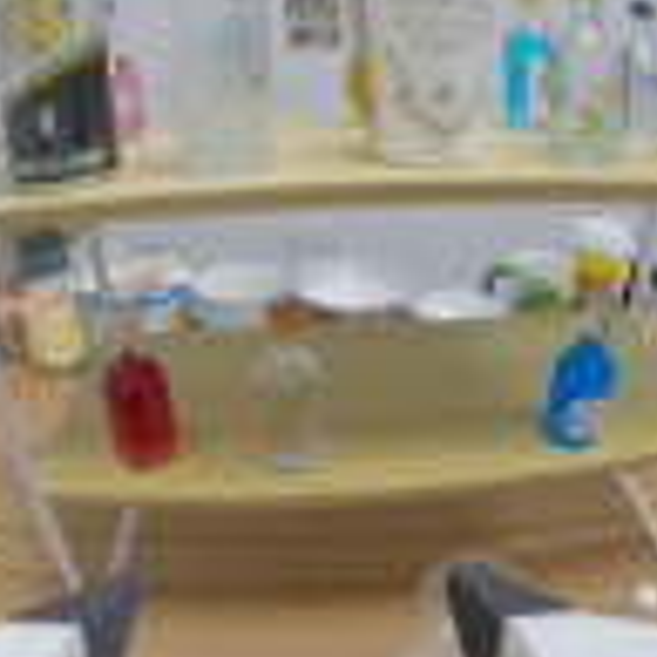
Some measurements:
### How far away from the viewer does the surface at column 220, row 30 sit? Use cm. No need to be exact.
I'd estimate 22 cm.

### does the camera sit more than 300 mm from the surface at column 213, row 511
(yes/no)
yes

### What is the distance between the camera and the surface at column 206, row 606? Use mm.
Roughly 419 mm from the viewpoint.

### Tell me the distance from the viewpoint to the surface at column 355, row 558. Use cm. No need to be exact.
Approximately 47 cm.

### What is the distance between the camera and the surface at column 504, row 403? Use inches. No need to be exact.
Roughly 15 in from the viewpoint.

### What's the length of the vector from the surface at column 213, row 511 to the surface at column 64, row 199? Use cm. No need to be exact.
My estimate is 36 cm.

